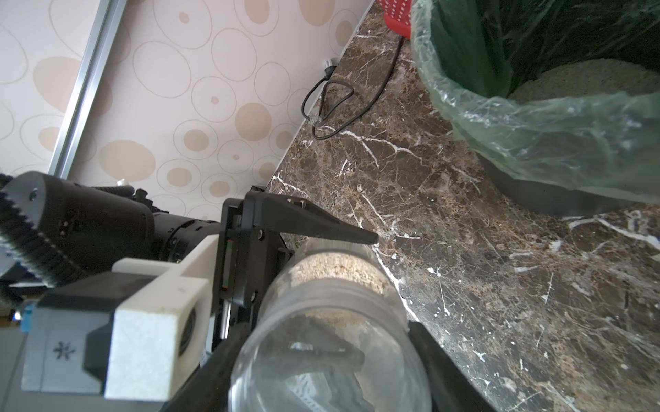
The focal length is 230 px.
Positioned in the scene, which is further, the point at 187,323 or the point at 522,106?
the point at 522,106

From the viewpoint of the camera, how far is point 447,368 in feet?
0.224

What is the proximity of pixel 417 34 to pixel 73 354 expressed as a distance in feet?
0.752

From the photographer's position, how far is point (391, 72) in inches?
19.55

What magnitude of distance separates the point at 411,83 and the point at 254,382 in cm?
51.0

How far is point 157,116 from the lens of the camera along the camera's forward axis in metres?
0.541

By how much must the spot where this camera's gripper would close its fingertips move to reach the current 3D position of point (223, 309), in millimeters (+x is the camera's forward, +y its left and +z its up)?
(57, 71, -14)

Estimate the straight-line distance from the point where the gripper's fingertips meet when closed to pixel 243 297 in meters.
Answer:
0.075

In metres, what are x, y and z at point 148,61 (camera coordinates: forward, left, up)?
(0.483, 0.378, 0.281)

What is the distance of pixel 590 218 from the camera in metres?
0.262

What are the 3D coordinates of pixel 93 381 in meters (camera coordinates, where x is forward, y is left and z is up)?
(0.074, 0.076, -0.053)

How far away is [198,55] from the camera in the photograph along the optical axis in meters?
0.519

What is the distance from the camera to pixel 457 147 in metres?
0.375

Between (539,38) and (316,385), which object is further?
(539,38)

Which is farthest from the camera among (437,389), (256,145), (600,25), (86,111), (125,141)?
(256,145)

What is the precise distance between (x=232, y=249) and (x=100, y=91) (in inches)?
22.37

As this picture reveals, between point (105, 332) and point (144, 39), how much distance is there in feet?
1.972

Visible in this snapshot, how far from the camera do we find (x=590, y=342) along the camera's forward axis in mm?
243

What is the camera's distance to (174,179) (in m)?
0.635

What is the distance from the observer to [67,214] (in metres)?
0.125

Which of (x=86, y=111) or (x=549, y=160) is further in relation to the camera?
(x=86, y=111)

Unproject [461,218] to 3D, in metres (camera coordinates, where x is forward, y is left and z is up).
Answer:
(0.348, -0.199, -0.019)

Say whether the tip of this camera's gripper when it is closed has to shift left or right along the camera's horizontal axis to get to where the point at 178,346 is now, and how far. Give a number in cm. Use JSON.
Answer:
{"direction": "left", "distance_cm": 5.2}

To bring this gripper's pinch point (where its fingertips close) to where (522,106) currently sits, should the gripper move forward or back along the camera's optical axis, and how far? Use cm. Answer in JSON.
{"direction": "forward", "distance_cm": 1.8}

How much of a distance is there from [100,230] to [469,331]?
0.397 meters

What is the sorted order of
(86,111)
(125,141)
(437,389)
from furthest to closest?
(125,141)
(86,111)
(437,389)

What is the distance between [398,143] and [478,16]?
0.242 metres
